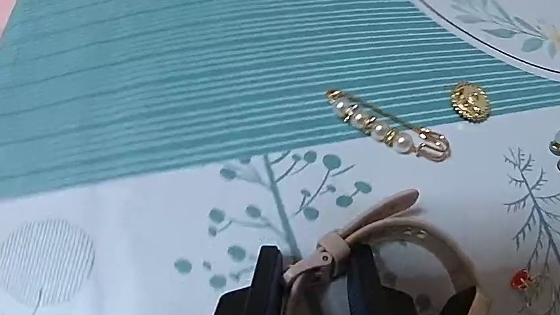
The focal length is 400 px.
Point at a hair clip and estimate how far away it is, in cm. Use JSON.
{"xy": [355, 111], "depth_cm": 16.3}
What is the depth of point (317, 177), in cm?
14.7
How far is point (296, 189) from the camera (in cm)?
14.4
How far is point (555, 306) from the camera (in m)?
0.129
